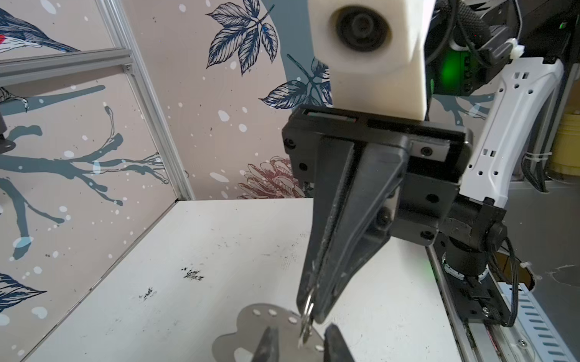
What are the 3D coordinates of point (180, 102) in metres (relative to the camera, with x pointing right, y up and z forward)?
(-0.314, 0.212, 0.765)

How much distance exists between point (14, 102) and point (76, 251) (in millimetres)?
302

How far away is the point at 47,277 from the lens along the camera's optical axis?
0.539 metres

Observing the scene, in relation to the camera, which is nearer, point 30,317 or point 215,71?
point 30,317

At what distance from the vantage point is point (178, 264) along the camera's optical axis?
605 mm

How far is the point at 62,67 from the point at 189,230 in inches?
16.84

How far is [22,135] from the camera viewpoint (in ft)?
1.698

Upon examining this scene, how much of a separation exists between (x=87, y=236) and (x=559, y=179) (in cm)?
114.1

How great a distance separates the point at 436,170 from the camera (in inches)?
5.70

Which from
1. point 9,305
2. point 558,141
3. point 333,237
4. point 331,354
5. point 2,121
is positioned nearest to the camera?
point 331,354

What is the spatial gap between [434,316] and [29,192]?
771 millimetres

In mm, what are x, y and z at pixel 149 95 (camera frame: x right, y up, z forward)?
(-401, 229, 766)

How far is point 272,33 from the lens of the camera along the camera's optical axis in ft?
2.036

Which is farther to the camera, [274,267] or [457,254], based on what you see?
[274,267]

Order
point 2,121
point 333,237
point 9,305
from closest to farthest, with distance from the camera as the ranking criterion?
point 333,237
point 2,121
point 9,305

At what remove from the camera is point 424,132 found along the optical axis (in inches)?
5.38

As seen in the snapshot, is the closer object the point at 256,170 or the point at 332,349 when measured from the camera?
the point at 332,349

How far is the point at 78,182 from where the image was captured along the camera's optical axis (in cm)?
60.9

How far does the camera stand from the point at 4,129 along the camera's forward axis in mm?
370

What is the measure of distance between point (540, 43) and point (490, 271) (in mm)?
340

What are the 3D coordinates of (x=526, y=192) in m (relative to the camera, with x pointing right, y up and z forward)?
(0.573, -0.026, 0.606)

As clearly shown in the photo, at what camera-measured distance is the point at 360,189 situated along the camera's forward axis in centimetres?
12.2

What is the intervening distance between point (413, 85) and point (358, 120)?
0.032 m
